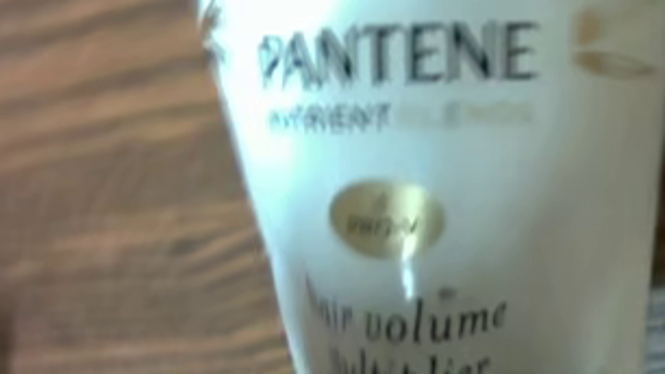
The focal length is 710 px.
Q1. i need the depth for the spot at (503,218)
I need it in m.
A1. 0.079 meters

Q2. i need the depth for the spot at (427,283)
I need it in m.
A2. 0.079 meters

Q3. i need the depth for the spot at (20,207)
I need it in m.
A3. 0.140 meters

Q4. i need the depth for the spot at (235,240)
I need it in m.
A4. 0.127 meters

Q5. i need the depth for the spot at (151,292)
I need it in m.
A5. 0.137 meters

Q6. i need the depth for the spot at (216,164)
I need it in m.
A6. 0.122 meters

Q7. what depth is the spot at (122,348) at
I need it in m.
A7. 0.145 meters

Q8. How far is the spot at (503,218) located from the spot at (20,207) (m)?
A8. 0.097 meters

